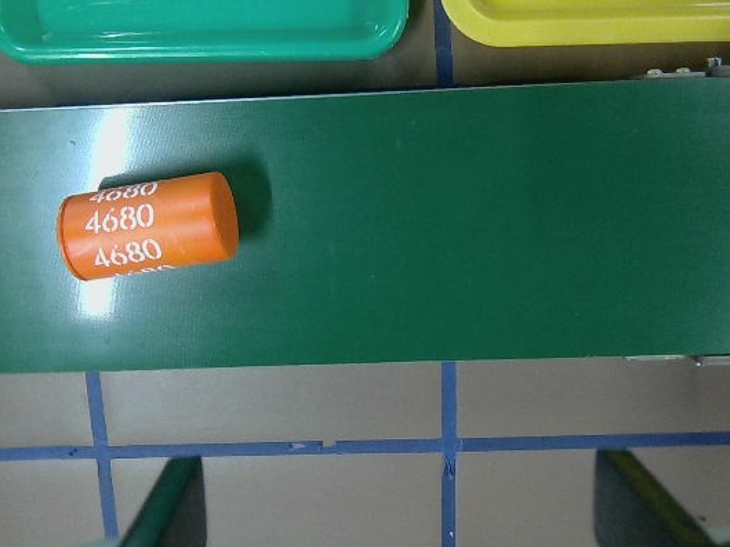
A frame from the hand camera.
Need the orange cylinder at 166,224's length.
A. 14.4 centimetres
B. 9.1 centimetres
B
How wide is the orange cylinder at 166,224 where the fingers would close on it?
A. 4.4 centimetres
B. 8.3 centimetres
A
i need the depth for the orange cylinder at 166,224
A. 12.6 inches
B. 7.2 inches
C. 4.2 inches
A
